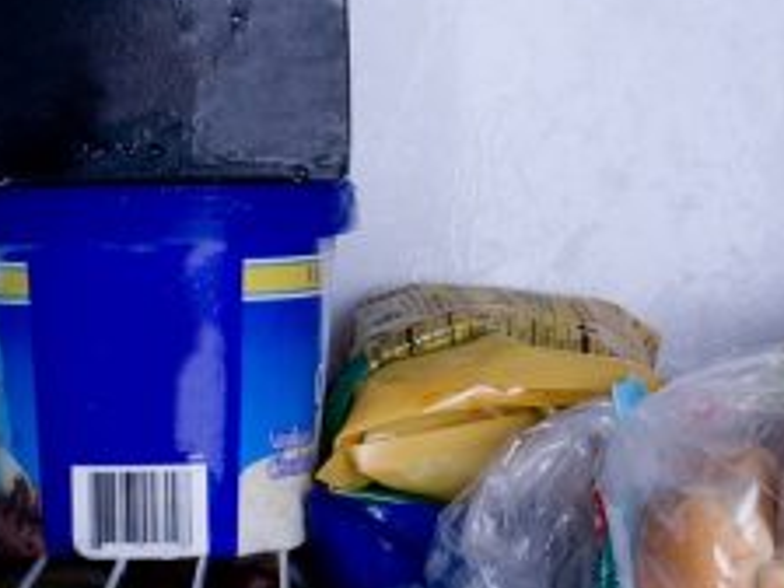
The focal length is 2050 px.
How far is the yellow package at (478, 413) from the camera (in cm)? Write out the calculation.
Endpoints: (319, 479), (650, 375)
Physical size ≈ 21.1 cm
Size in the image = √((650 − 319)² + (479 − 375)²) = 347 px
Distance from the camera = focal length × physical size ÷ size in the image = 2050 × 21.1 ÷ 347 = 124.7 cm
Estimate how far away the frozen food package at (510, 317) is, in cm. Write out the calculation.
Endpoints: (349, 334), (659, 336)
Physical size ≈ 20.9 cm
Size in the image = √((659 − 349)² + (336 − 334)²) = 310 px
Distance from the camera = focal length × physical size ÷ size in the image = 2050 × 20.9 ÷ 310 = 138.2 cm
